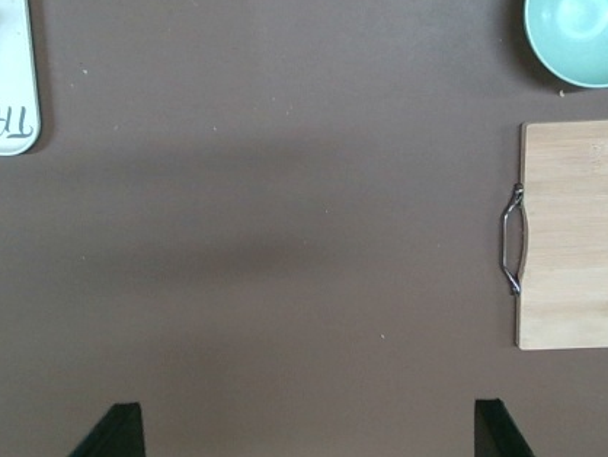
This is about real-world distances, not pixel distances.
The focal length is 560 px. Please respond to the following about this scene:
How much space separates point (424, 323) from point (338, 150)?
8.01 inches

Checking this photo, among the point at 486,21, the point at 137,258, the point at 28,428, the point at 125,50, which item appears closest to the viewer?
the point at 486,21

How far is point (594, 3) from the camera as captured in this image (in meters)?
0.48

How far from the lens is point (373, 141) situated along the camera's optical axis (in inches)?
21.48

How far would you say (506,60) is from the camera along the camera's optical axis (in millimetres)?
513

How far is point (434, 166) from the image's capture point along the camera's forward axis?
1.792 feet

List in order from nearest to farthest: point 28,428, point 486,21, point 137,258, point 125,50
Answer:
point 486,21, point 125,50, point 137,258, point 28,428

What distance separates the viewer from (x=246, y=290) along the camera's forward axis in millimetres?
598

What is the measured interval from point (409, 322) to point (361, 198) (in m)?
0.14

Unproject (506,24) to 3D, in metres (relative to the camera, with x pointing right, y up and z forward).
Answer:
(0.189, 0.191, 0.504)

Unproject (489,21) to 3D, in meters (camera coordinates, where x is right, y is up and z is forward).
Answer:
(0.173, 0.194, 0.505)

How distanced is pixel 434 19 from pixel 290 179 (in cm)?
20.6

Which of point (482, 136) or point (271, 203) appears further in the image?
point (271, 203)

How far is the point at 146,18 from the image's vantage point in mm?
534

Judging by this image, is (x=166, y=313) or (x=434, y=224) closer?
(x=434, y=224)

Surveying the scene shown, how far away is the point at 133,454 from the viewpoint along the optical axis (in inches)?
5.85

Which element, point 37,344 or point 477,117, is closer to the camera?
point 477,117

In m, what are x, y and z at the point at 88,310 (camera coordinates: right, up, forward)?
(-0.229, -0.087, 0.621)

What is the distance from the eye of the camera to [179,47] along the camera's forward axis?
1.765ft

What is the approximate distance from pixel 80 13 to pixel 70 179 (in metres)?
0.16

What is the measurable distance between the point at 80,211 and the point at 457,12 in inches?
16.60

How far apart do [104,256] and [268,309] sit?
17.9 centimetres

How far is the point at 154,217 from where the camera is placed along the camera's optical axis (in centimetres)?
58.6
